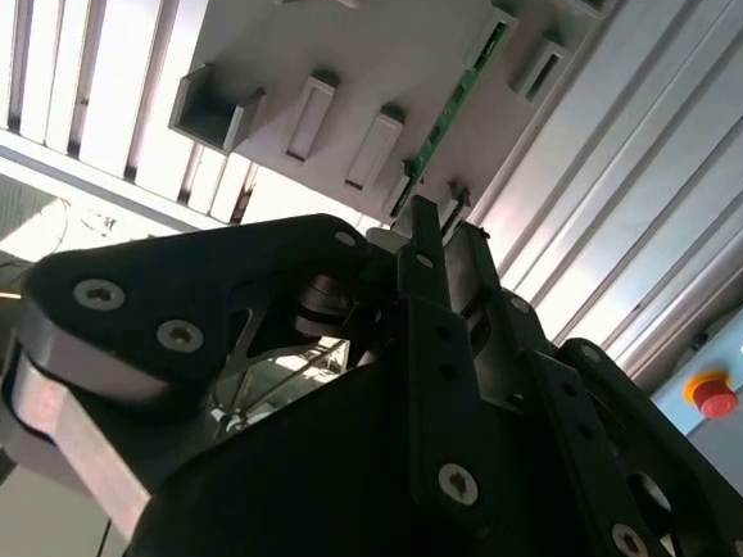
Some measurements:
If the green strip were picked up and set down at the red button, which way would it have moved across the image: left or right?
right

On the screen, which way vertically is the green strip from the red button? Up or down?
up

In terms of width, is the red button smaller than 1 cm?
no

